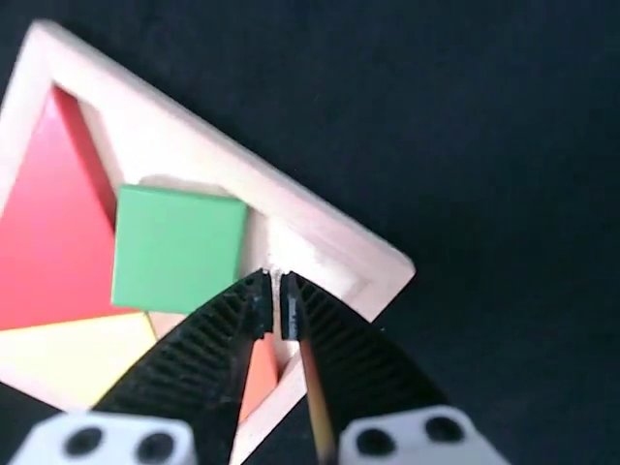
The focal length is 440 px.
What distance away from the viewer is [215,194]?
131 mm

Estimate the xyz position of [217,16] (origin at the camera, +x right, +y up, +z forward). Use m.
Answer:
(-0.027, 0.057, 0.116)

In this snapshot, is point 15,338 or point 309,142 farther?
point 15,338

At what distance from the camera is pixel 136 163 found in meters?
0.130

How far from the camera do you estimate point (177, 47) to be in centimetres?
12.0

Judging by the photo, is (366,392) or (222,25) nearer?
(366,392)

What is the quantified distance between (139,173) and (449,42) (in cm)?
9.6

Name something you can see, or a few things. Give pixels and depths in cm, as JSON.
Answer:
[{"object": "red triangle", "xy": [48, 233], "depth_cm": 13.5}, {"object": "green square", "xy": [176, 248], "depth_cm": 13.2}, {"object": "square wooden tray", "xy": [320, 228], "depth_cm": 13.2}]

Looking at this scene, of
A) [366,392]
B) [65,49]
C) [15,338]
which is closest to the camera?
[366,392]

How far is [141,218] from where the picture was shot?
5.08 inches

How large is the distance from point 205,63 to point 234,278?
2.47 inches

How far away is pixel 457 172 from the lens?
0.130 m

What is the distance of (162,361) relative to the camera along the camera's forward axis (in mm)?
93

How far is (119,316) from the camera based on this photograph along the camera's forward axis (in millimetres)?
149

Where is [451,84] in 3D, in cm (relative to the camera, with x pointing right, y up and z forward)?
(3.6, 4.1, 12.1)

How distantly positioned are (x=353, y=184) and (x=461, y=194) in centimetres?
3.3

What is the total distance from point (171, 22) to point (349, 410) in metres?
0.106

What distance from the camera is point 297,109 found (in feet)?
0.410
